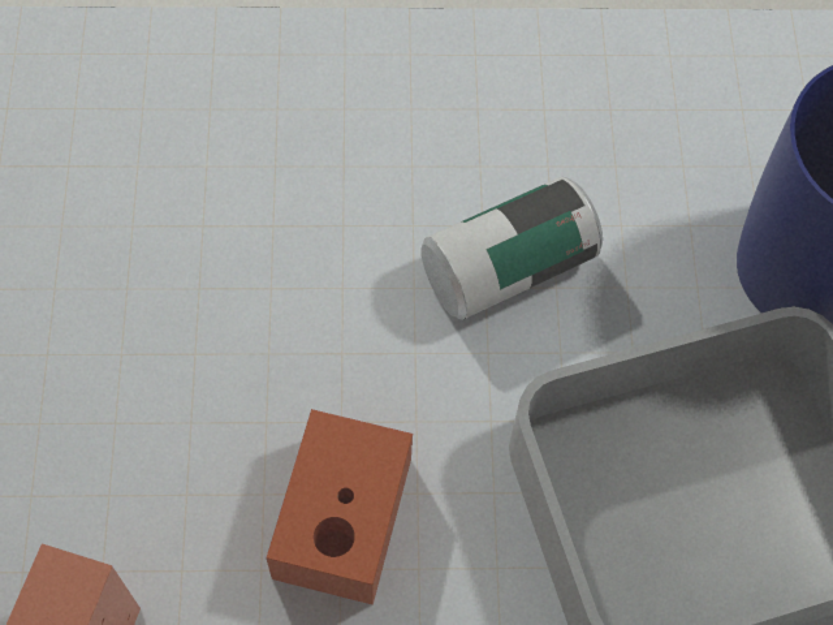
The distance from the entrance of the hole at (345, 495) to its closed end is 0.8 inches.
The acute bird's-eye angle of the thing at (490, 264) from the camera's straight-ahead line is 59 deg.
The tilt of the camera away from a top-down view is 26 deg.
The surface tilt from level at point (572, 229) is 35 deg.
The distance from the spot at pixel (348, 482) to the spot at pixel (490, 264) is 7.4 inches.
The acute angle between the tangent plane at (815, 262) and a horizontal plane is 89 deg.
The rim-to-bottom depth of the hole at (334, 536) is 1.4 inches.
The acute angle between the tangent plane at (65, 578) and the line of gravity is 90 deg.
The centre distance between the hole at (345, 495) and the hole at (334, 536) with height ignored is 1.1 inches.
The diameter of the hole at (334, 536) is 1.1 inches.
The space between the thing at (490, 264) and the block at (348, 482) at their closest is 4.2 inches.
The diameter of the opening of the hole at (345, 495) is 0.4 inches.
